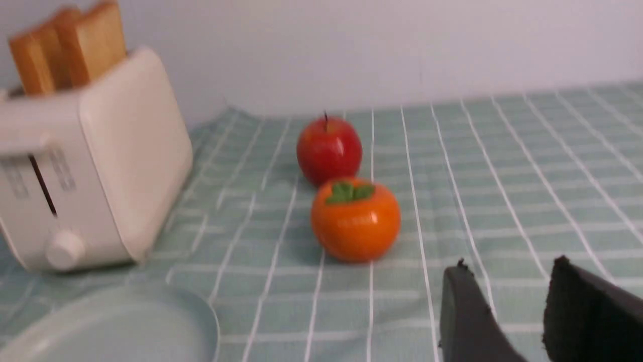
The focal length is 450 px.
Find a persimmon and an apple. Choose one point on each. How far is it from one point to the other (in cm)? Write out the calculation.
Persimmon: at (355, 221), depth ~ 39.6 cm
Apple: at (329, 151), depth ~ 52.0 cm
Offset across the image ~ 7.5 cm
Depth offset = 52.0 - 39.6 = 12.4 cm
Straight-line distance = sqrt(offset across the image**2 + depth offset**2) = sqrt(7.5**2 + 12.4**2) = 14.5 cm
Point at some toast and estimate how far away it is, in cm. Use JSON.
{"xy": [95, 42], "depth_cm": 45.5}
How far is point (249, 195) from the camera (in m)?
0.572
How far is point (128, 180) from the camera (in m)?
0.435
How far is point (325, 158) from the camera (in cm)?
52.3
